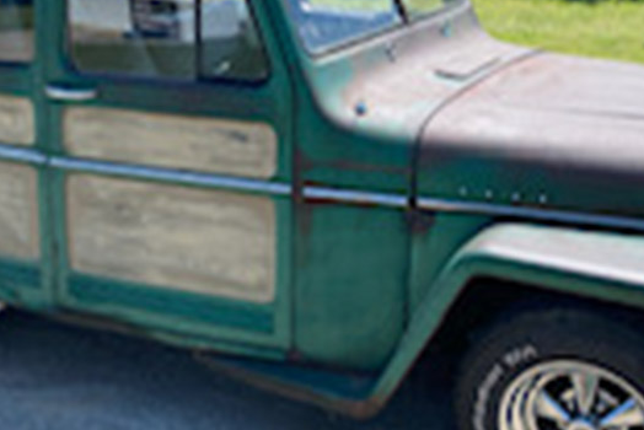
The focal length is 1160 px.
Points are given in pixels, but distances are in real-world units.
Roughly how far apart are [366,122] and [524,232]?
2.22ft

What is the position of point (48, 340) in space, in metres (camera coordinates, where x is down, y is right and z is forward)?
(0.60, -1.30, 5.44)

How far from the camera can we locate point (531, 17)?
1405 centimetres

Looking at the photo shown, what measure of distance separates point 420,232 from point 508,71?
111 cm

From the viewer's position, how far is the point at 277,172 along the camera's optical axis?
13.4 feet

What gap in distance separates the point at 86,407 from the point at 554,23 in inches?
392

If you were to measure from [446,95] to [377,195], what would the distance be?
57cm

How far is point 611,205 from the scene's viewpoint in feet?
12.2

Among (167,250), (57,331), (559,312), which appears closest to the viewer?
(559,312)

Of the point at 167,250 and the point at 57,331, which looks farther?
the point at 57,331

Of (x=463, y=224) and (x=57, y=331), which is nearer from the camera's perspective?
(x=463, y=224)

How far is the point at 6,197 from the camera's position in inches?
186

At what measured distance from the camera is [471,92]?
14.4ft

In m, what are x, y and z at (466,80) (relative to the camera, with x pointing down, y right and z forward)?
(-0.53, 0.56, 4.53)

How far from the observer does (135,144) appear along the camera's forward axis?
4.33m

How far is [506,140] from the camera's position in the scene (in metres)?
3.88

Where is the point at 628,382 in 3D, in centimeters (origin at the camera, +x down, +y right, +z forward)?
(52, 95, 363)

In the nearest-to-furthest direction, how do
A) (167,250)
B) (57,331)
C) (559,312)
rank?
(559,312) < (167,250) < (57,331)

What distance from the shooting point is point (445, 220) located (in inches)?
155

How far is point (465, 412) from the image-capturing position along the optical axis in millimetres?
3890

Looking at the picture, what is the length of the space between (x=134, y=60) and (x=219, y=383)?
4.84 feet

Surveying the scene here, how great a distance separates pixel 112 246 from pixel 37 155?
18.8 inches
